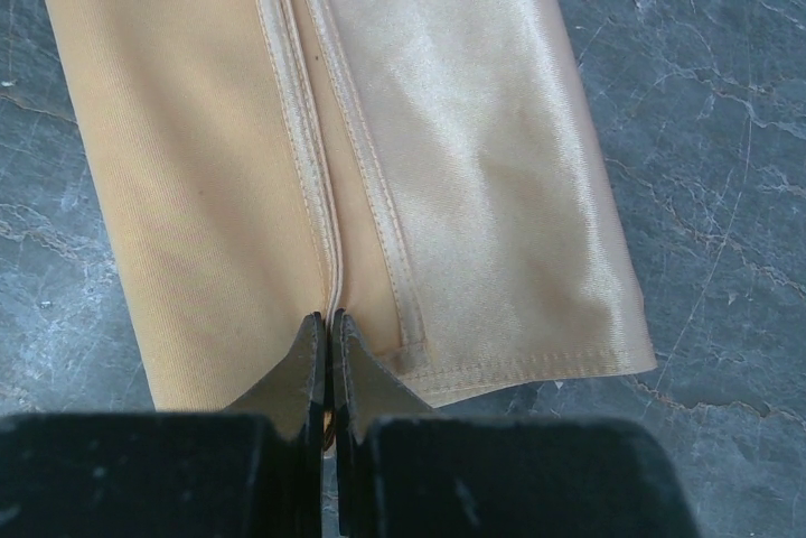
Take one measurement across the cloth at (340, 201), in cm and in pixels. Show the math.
Actual size ≈ 15.9 cm
Endpoints: (100, 205), (611, 197)
Size in the image = √((611 - 100)² + (205 - 197)²) = 511 px
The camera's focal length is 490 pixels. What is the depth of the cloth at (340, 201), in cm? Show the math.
Depth = focal length · actual size / size in the image = 490 · 15.9 / 511 = 15.2 cm
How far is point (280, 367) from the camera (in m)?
0.100
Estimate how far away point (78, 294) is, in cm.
14.9
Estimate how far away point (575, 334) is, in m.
0.154
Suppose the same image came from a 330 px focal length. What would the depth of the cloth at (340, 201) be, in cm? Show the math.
Depth = focal length · actual size / size in the image = 330 · 15.9 / 511 = 10.3 cm
